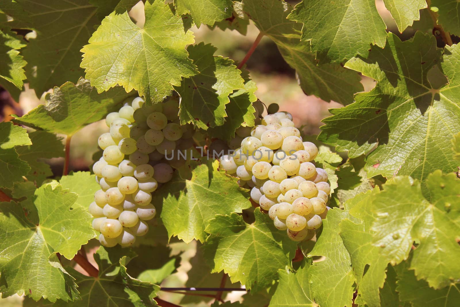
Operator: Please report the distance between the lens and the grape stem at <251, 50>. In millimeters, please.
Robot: 450 mm
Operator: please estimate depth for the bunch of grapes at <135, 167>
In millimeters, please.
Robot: 410 mm
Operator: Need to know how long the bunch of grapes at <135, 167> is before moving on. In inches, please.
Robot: 4.5 in
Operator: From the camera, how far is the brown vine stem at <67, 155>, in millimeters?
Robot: 465 mm
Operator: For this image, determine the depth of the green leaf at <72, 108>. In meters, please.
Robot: 0.434 m
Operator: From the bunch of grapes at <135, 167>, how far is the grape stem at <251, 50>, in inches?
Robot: 5.1 in
